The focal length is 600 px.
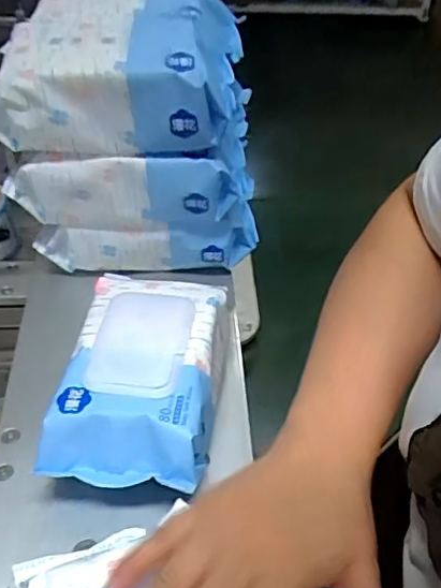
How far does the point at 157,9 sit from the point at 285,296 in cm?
171.5

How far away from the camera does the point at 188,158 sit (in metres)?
0.481

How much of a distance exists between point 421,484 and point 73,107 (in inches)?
13.75

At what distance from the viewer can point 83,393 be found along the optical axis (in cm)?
37.7

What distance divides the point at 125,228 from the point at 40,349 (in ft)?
0.531

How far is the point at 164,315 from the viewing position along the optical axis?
0.428 meters

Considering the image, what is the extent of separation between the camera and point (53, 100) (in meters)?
0.447

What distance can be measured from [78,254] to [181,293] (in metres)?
0.134

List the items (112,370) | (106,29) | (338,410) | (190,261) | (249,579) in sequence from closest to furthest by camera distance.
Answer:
(249,579) → (338,410) → (112,370) → (106,29) → (190,261)

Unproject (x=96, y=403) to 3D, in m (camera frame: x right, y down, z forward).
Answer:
(-0.077, 0.068, 0.370)

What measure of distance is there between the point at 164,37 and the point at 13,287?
9.74 inches

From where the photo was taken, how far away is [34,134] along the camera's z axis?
461 mm

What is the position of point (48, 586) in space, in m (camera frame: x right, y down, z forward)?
(-0.087, 0.147, 0.291)

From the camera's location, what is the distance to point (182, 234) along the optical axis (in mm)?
525

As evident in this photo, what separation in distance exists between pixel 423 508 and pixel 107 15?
17.38 inches

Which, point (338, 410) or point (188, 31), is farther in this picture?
point (188, 31)

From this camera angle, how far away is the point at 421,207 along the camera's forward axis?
38.2cm

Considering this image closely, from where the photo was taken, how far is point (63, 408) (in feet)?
1.220

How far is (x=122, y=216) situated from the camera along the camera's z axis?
0.507m

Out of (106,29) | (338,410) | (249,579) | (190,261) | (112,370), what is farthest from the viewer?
(190,261)

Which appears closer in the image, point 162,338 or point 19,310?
point 162,338

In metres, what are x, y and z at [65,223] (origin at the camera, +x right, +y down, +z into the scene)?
(-0.127, -0.056, 0.518)

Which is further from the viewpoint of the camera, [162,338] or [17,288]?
[17,288]
